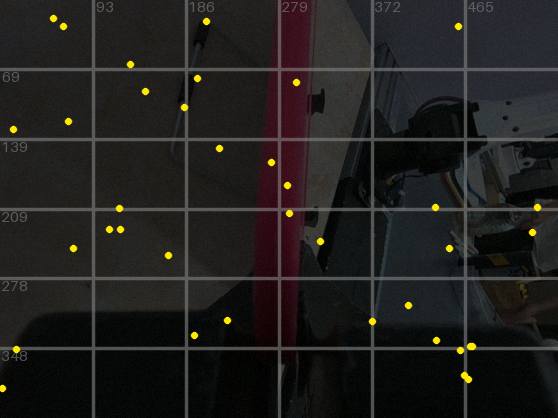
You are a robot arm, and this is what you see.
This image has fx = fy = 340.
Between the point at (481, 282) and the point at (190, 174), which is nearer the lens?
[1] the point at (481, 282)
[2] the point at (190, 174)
2
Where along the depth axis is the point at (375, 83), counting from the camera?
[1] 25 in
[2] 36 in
1
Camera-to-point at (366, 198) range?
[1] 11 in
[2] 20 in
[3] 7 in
2
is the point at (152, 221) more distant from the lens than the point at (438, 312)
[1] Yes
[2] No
2
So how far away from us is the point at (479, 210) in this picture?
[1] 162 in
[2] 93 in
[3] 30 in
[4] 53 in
3
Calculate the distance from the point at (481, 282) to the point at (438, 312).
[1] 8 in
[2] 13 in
1
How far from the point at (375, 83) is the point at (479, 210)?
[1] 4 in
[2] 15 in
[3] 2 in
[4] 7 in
2
